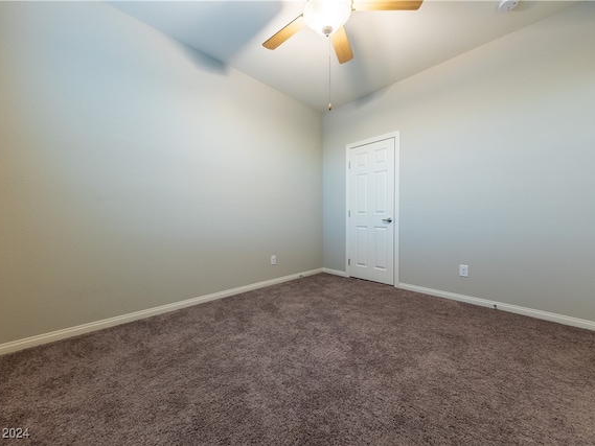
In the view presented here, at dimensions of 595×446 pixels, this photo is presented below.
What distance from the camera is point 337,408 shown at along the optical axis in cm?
113

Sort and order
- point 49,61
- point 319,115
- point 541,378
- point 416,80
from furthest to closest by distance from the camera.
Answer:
point 319,115 → point 416,80 → point 49,61 → point 541,378

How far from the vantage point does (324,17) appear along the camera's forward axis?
5.19 ft

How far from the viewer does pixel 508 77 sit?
2222 mm

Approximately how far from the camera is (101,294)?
6.67 feet

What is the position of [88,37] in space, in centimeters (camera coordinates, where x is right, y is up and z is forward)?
(-167, 149, 195)

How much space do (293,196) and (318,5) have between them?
2.27 m

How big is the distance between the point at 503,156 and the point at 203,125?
122 inches

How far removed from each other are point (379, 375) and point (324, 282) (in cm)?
200

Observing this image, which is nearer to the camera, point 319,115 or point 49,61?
point 49,61

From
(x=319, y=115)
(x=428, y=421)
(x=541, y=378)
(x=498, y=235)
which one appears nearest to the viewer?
(x=428, y=421)

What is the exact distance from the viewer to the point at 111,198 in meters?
2.07

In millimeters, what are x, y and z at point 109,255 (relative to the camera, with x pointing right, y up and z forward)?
(-1589, -275, 2066)

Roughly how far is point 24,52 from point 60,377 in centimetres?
219

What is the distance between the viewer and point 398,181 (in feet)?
10.0

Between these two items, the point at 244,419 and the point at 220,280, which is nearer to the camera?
the point at 244,419

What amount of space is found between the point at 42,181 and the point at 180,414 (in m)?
1.90

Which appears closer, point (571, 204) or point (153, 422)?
point (153, 422)

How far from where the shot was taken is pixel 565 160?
6.38 ft

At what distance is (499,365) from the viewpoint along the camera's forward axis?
4.70 feet

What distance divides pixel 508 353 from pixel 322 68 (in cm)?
317

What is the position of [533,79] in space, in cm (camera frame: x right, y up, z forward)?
(216, 131, 209)

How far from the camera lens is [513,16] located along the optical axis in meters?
2.00
